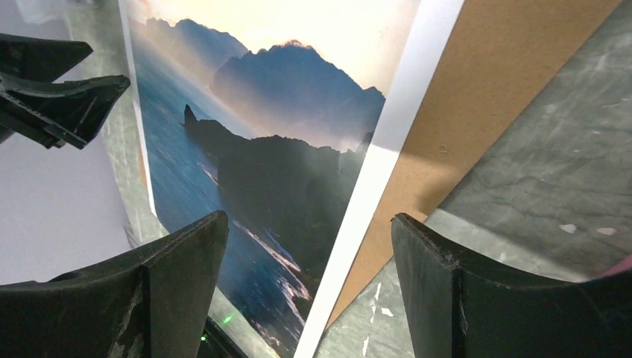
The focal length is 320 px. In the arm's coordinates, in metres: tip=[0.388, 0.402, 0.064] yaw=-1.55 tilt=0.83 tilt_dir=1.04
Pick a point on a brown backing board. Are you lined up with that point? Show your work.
Brown backing board: pixel (516, 37)
Going straight down, the gripper lands at: (368, 184)
Error right in the picture ≈ 0.057 m
Error up in the picture ≈ 0.077 m
Picture right, in the arm's axes = (cos(yaw), sin(yaw)) = (cos(-1.55), sin(-1.55)) = (0.021, -1.000)
Picture up, in the arm's axes = (-sin(yaw), cos(yaw)) = (1.000, 0.021)
Move = error right · picture right + error up · picture up = 0.057 · (0.021, -1.000) + 0.077 · (1.000, 0.021) = (0.078, -0.055) m
New position = tip + move = (0.388, 0.402) + (0.078, -0.055) = (0.466, 0.347) m
Distance to move = √(0.078² + (-0.055)²) = 0.095 m
Lined up (within 0.02 m)? 0.095 ≥ 0.02, so no
